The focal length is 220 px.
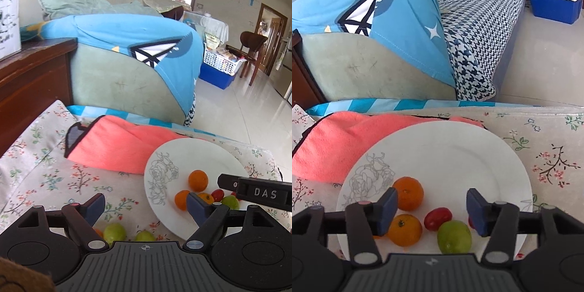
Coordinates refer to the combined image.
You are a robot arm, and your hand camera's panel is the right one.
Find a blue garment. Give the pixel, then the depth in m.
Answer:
[380, 26], 0.286 m

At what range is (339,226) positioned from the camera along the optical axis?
0.083m

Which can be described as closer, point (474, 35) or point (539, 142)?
point (539, 142)

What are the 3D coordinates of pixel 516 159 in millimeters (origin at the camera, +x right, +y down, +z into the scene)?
(82, 15, 221)

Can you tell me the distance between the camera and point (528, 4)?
4.637ft

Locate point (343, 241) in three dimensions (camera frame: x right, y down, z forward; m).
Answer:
(-0.096, 0.099, 0.200)

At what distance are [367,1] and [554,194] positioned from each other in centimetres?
34.4

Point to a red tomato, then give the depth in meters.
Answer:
[438, 218], 0.195 meters

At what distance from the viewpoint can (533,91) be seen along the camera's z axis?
805mm

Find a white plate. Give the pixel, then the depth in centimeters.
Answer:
[452,146], 26.1 centimeters

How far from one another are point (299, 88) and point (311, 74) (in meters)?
0.049

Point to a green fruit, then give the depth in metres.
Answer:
(453, 236), 0.173 metres

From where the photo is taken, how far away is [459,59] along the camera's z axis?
39.4 centimetres

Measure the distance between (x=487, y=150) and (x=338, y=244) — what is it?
0.198m

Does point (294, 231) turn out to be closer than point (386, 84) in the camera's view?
Yes

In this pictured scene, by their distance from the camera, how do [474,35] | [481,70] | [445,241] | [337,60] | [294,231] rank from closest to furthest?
[294,231], [445,241], [337,60], [481,70], [474,35]

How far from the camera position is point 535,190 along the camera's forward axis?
0.215 m

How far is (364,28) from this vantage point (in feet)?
0.970

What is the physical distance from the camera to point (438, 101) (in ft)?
1.185

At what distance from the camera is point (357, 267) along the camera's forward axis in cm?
5.3

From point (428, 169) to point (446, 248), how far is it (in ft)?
0.330
